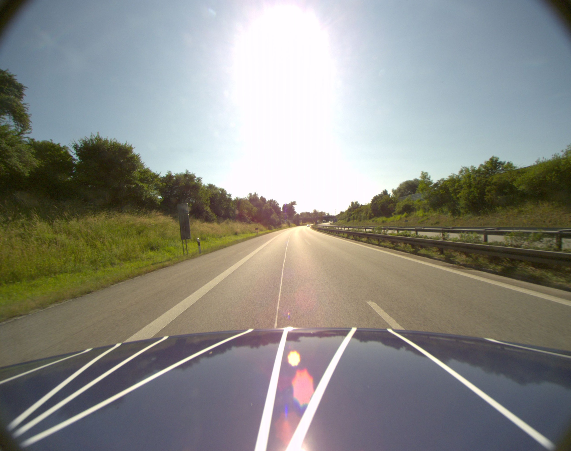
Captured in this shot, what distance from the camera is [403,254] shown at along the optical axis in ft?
34.4

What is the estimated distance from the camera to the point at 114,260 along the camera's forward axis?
32.5ft

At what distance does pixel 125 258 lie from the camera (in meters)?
10.7

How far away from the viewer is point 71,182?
42.7ft

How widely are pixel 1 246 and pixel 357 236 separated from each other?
19358 mm

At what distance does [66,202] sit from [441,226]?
1603 inches

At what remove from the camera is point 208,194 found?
92.8ft

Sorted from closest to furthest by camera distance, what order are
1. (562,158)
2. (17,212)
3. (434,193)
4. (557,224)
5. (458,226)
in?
(17,212), (557,224), (562,158), (458,226), (434,193)

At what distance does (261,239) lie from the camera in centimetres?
2469

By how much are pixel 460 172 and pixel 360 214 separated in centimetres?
4325

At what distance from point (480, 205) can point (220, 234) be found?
1354 inches

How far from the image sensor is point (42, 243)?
8468 mm

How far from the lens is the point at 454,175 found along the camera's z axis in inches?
1307

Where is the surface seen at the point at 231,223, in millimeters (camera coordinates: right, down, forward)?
(-9666, -788, 34980)

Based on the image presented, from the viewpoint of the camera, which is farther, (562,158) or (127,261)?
(562,158)

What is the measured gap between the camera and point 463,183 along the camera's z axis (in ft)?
96.2

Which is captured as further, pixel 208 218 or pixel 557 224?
pixel 208 218

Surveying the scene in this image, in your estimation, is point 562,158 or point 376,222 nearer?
point 562,158

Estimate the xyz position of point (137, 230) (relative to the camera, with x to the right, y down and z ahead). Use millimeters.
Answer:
(-10466, 161, 14093)

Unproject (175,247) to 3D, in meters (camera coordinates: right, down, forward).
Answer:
(-8.61, 1.53, 15.45)

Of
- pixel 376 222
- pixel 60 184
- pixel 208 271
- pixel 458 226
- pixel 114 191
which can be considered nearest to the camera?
pixel 208 271

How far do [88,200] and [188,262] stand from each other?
43.2ft

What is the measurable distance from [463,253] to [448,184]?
111 ft
